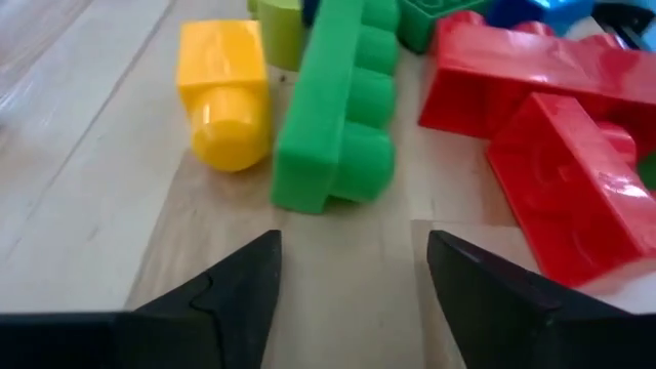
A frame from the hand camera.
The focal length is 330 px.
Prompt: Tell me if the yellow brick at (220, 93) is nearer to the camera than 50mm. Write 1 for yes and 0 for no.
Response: 0

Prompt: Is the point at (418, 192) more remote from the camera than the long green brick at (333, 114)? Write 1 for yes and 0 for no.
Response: 1

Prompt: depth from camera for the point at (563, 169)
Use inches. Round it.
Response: 4in

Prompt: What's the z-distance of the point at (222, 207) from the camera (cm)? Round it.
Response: 12cm

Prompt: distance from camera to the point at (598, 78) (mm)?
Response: 124mm

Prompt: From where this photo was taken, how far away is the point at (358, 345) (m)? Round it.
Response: 0.10m

